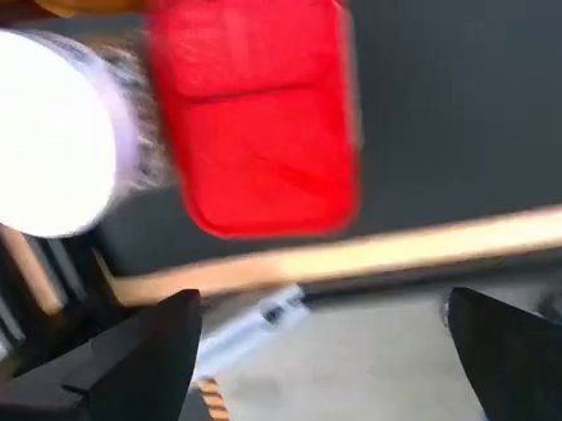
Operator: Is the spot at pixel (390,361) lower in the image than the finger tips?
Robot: Yes.
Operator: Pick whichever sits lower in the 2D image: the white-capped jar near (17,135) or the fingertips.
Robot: The fingertips are lower in the 2D image.
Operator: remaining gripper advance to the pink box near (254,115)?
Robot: Around 1.5 cm forward.
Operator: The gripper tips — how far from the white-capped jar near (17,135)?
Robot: 8.2 cm in a straight line.
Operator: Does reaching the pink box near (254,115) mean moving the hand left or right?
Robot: Pretty sure it's left.
